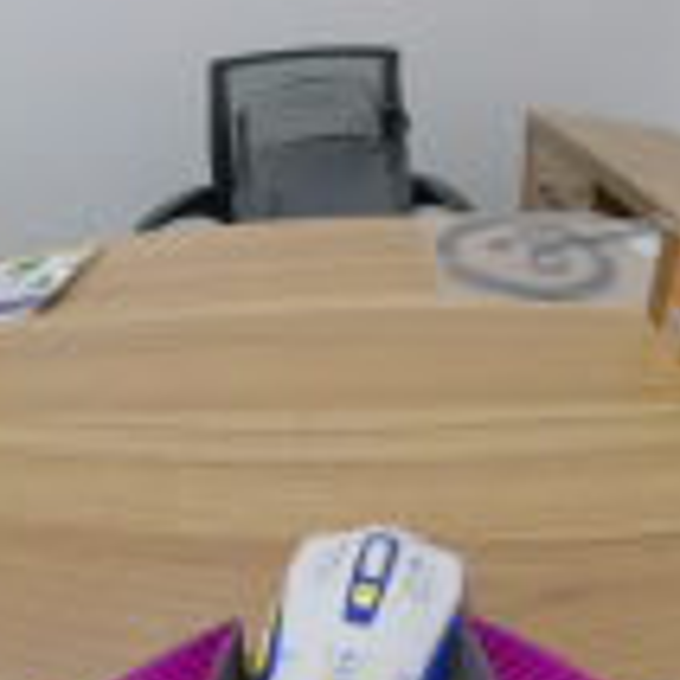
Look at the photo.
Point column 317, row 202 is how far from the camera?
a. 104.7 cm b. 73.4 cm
a.
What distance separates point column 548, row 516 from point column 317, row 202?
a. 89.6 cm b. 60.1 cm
a.
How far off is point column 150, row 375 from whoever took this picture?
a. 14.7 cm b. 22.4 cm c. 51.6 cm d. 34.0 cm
d.
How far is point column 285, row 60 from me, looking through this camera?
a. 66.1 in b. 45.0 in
b.
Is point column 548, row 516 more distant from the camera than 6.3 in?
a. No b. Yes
b.
